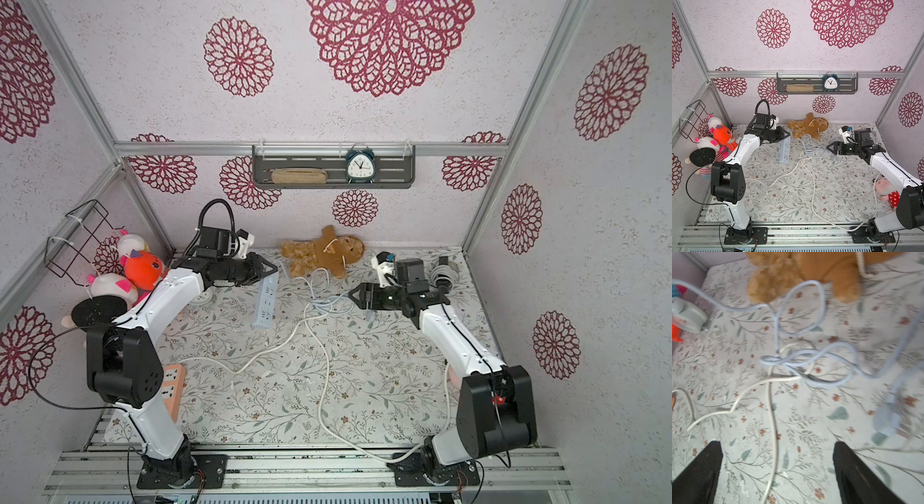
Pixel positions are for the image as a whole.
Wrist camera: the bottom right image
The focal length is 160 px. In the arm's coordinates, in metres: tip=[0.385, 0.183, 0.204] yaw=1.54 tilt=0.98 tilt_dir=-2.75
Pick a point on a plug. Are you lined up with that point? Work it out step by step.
Plug: pixel (886, 418)
Going straight down, the gripper lands at: (842, 440)
Offset right in the picture: about 0.065 m
Offset up in the picture: about 0.029 m
Picture right, in the arm's axes = (cos(yaw), sin(yaw)) = (cos(1.54), sin(1.54)) = (0.031, 1.000)
Picture up, in the arm's axes = (-sin(yaw), cos(yaw)) = (-1.000, 0.031)
Move = offset right * picture right + offset up * picture up = 0.065 * (0.031, 1.000) + 0.029 * (-1.000, 0.031) = (-0.027, 0.066) m
Target = tip + move = (0.385, 0.183) + (-0.027, 0.066) = (0.358, 0.249) m
Length of the move = sqrt((-0.027)^2 + 0.066^2) = 0.071 m
Lined up (within 0.02 m)? 0.071 >= 0.02, so no
